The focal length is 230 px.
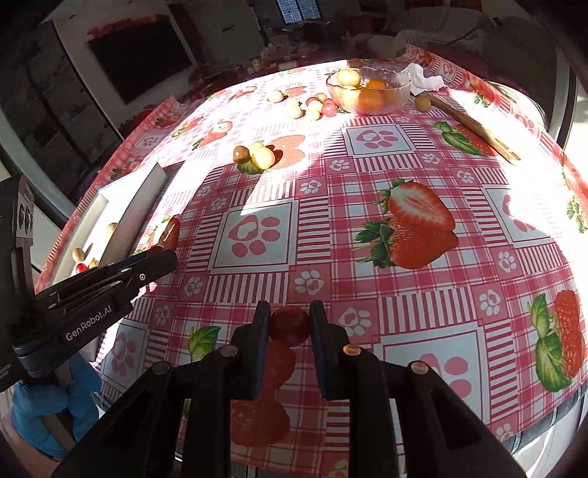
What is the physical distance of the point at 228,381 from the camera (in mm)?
65

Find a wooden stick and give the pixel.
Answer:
[474,127]

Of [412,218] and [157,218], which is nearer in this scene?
[412,218]

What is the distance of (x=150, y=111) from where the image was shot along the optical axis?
1.609 m

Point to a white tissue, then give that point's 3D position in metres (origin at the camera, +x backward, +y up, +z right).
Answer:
(422, 79), at (-0.242, 0.283, 0.223)

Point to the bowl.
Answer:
(367,92)

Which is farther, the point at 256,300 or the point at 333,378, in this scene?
the point at 256,300

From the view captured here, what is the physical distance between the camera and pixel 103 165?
1.332 meters

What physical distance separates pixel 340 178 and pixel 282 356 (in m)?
0.156

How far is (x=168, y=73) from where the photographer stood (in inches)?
80.94

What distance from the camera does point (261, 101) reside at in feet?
1.265

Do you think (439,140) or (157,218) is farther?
(157,218)

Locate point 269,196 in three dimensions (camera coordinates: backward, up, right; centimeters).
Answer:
(-20.8, 5.1, -1.8)

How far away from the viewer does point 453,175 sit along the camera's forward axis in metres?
0.162

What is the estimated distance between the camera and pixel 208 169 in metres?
0.274

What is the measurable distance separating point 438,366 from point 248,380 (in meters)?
0.104

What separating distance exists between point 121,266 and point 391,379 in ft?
0.632

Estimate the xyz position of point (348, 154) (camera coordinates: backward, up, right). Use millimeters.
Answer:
(-213, 100, 62)

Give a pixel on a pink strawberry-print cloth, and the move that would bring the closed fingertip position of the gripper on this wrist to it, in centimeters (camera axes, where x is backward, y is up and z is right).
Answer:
[404, 220], offset (-2.4, 5.9, 8.6)

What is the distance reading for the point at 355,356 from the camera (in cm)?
7.0

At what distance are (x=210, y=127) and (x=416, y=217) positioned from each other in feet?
1.321
